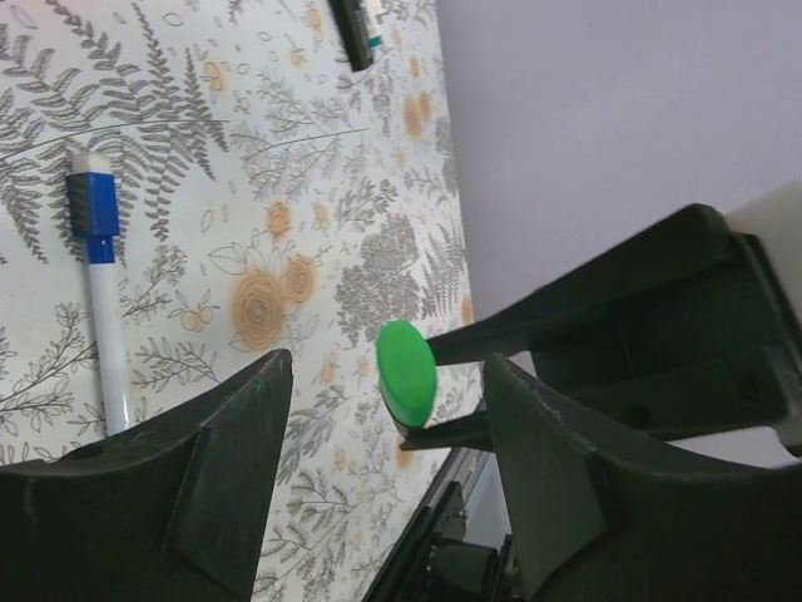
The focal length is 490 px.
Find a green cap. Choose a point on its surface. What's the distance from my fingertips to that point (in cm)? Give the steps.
Where the fingertips would meet: pixel (386, 365), depth ~ 14.9 cm
Green cap: pixel (405, 358), depth ~ 14.0 cm
Forward = object depth - fingertip depth = 14.0 - 14.9 = -0.9 cm
Right of the fingertips ~ 0.5 cm
Down from the fingertips ~ -0.3 cm
Total distance = sqrt(forward**2 + right**2 + down**2) = sqrt((-0.9)**2 + 0.5**2 + (-0.3)**2) = 1.1 cm
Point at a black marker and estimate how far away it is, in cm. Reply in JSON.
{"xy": [348, 18], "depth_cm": 34.5}
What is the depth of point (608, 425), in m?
0.090
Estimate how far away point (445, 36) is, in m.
0.578
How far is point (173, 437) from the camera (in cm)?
8.2
